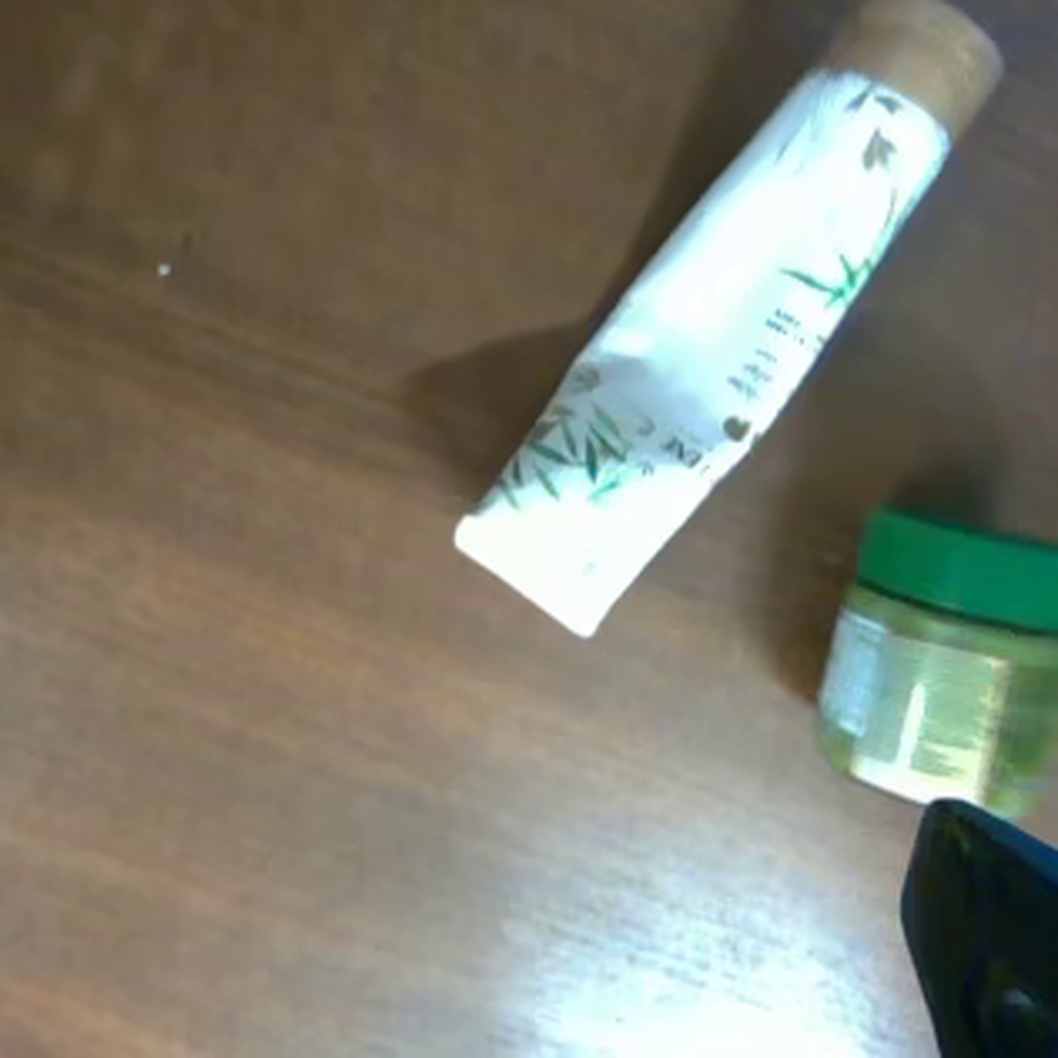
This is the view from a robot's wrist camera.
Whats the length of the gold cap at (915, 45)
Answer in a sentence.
The true length of the gold cap at (915, 45), not its pixel size, is 1.7 inches.
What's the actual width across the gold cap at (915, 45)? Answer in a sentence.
The breadth of the gold cap at (915, 45) is about 1.0 inches.
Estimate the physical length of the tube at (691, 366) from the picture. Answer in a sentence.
Measured along its longest side, the tube at (691, 366) is about 8.2 inches.
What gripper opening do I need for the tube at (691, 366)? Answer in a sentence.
The true width of the tube at (691, 366) is 2.3 inches.
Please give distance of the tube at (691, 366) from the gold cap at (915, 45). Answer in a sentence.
The segment joining the tube at (691, 366) and the gold cap at (915, 45) has a length of 4.2 inches.
